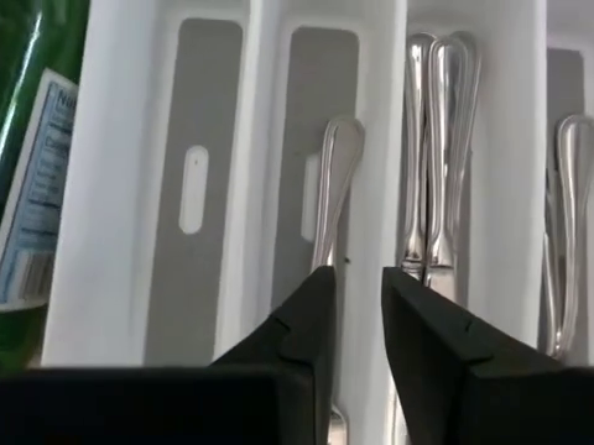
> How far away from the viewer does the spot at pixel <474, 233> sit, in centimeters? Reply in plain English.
Seen from the camera, the spot at pixel <474, 233> lies at a depth of 19.1 centimeters.
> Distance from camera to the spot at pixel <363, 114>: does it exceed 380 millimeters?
nope
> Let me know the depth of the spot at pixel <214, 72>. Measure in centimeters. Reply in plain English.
The spot at pixel <214, 72> is at a depth of 20.3 centimeters.
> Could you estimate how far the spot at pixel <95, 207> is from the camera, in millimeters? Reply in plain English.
The depth of the spot at pixel <95, 207> is 160 millimeters.
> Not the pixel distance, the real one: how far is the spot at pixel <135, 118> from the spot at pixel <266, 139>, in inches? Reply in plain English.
A string stretched from the spot at pixel <135, 118> to the spot at pixel <266, 139> would measure 2.3 inches.
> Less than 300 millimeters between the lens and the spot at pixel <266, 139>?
yep
